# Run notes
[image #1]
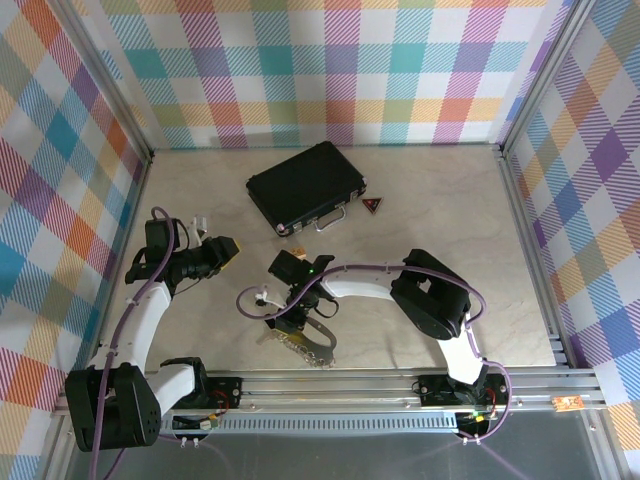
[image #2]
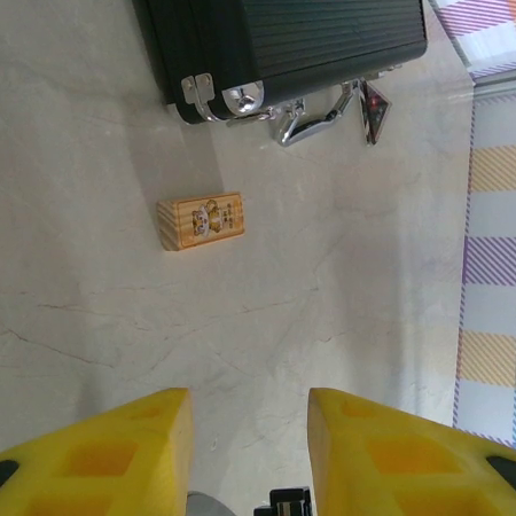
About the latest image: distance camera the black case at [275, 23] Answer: About 237 millimetres.
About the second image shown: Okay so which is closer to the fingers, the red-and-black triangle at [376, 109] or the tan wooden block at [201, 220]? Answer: The tan wooden block.
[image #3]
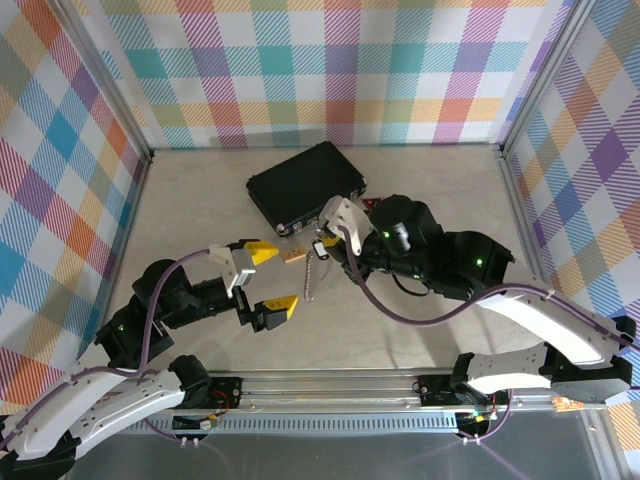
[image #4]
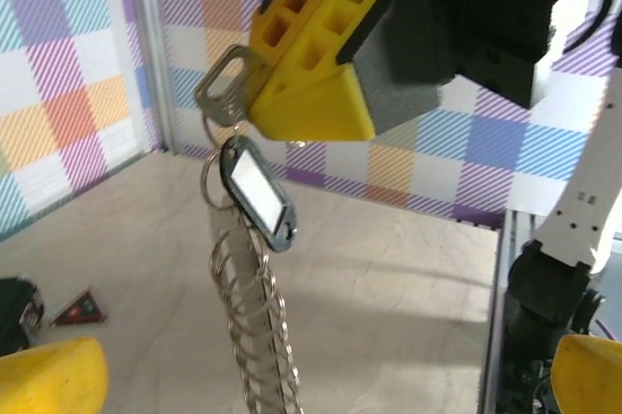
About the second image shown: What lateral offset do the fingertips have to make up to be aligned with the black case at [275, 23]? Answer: Right by 16 millimetres.
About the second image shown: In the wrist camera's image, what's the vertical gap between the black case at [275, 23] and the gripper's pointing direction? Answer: Up by 72 millimetres.
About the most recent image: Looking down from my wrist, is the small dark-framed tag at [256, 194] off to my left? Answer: Yes.
